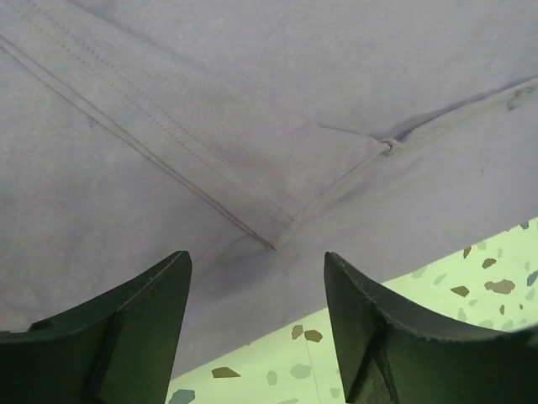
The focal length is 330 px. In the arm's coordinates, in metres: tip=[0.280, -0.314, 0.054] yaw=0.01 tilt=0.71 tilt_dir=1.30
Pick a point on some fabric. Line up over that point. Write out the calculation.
Fabric: pixel (256, 136)
Going straight down, the gripper lands at: (240, 234)
Offset right in the picture ≈ 0.010 m
Offset up in the picture ≈ 0.056 m
Picture right, in the arm's axes = (cos(yaw), sin(yaw)) = (cos(0.01), sin(0.01)) = (1.000, 0.010)
Picture up, in the arm's axes = (-sin(yaw), cos(yaw)) = (-0.010, 1.000)
Move = offset right * picture right + offset up * picture up = 0.010 * (1.000, 0.010) + 0.056 * (-0.010, 1.000) = (0.009, 0.056) m
Target = tip + move = (0.280, -0.314) + (0.009, 0.056) = (0.289, -0.258) m
Length of the move = sqrt(0.009^2 + 0.056^2) = 0.057 m
Lined up already (within 0.02 m)? 0.057 >= 0.02, so no
